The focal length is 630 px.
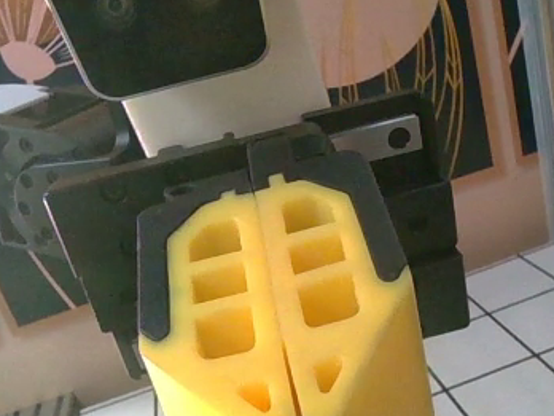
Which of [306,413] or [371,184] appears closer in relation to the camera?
[306,413]

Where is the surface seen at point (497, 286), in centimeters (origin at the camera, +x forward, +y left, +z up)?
(77.1, -27.4, -9.7)

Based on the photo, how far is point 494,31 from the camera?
0.803m

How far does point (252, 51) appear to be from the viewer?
144mm

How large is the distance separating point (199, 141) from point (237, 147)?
0.060 ft

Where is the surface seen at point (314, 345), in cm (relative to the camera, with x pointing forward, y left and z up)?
(10.4, -0.6, -2.3)

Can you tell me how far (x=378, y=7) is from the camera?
2.536ft

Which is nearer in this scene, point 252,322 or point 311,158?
point 252,322

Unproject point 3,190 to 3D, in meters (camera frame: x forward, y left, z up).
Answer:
(0.268, 0.115, 0.007)

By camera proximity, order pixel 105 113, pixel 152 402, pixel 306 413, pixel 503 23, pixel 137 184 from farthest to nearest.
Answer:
pixel 503 23 > pixel 152 402 > pixel 105 113 > pixel 137 184 > pixel 306 413

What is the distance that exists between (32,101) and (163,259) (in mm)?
202

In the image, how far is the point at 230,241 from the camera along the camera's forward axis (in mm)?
133

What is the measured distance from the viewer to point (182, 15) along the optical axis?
136mm

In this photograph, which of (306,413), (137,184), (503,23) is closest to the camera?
(306,413)

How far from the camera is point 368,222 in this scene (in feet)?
0.405

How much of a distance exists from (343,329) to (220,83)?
0.268 feet

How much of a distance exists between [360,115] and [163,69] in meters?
0.054

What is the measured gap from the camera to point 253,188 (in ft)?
0.463

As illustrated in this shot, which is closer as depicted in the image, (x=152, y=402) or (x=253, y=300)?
(x=253, y=300)

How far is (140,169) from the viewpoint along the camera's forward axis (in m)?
0.154

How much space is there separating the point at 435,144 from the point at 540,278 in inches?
26.00

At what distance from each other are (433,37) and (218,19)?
0.709 m

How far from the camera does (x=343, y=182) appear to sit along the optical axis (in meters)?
0.134
